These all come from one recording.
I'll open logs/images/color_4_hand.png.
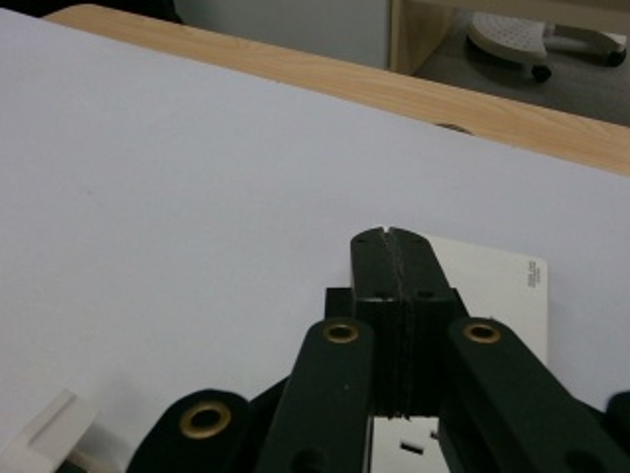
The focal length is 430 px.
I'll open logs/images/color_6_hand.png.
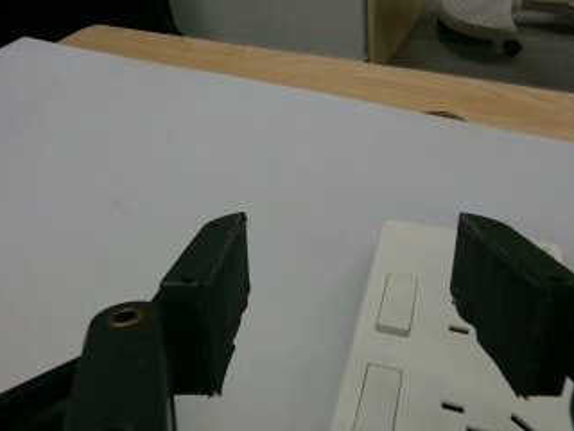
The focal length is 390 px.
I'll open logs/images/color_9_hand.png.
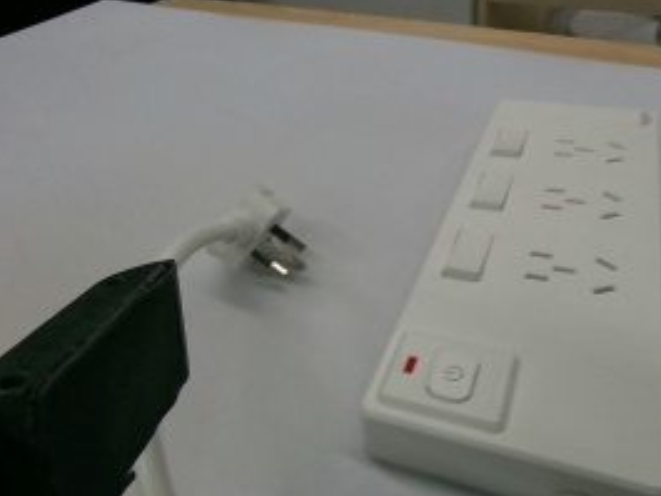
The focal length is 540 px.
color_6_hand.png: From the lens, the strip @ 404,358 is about 152 mm away.
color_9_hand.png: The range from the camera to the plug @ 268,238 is 231 mm.
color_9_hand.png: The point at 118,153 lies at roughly 363 mm from the camera.
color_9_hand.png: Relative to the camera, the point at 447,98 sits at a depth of 362 mm.
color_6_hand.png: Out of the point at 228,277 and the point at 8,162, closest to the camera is the point at 228,277.
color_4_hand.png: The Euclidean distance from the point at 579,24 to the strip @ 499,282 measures 1241 mm.
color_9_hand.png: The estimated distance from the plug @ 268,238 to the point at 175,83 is 268 mm.
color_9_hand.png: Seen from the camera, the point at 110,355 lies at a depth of 74 mm.
